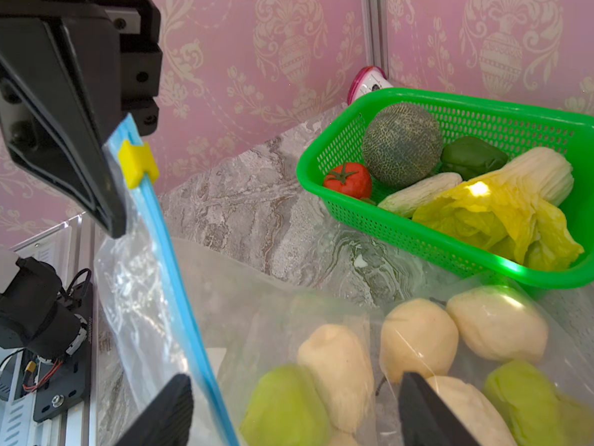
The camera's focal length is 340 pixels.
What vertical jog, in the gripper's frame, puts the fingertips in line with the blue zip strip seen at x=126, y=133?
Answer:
Up by 5.5 centimetres.
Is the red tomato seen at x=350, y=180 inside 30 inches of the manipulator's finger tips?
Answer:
Yep.
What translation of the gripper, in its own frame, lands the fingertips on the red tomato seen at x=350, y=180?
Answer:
Right by 8.3 centimetres, then down by 11.2 centimetres, then forward by 40.4 centimetres.
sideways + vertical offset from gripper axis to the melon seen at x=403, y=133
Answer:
Right by 15.3 centimetres, then down by 4.4 centimetres.
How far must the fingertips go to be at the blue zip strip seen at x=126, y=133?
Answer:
9.6 centimetres.
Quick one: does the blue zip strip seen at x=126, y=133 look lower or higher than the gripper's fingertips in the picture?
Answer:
Higher.
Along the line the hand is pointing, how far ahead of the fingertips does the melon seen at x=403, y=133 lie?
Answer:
40.3 centimetres.
